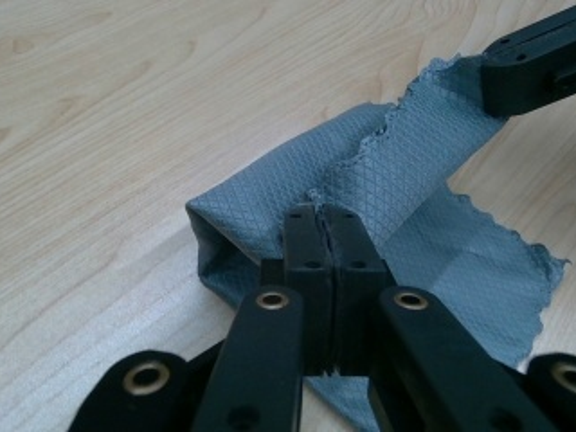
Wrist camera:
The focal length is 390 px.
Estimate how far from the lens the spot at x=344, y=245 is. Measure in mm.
about 86 millimetres
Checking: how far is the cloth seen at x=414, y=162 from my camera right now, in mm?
about 121 millimetres
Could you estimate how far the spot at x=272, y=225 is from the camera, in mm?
about 105 millimetres
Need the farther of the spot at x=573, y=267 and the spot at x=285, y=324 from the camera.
the spot at x=573, y=267
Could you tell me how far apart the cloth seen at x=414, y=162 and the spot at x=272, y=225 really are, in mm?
about 50 millimetres
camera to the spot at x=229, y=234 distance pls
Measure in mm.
about 107 millimetres
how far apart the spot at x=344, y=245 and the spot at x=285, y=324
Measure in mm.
about 27 millimetres
